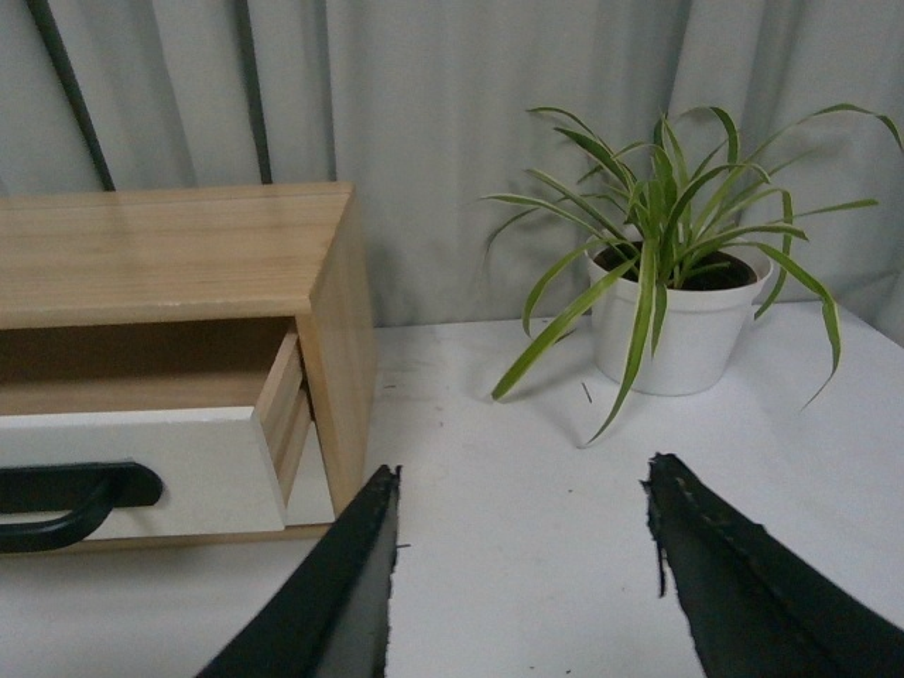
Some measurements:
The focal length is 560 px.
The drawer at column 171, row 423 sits 218mm from the gripper's fingertips.
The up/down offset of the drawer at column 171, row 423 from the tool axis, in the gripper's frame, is 95mm down.
